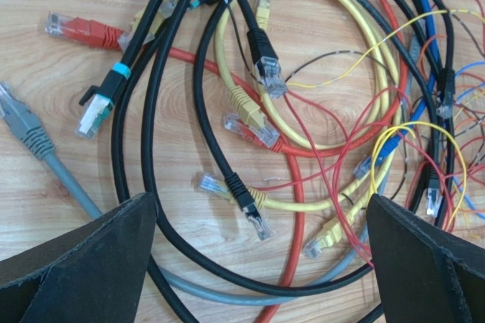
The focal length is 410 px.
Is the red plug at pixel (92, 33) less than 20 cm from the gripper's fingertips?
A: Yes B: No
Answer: A
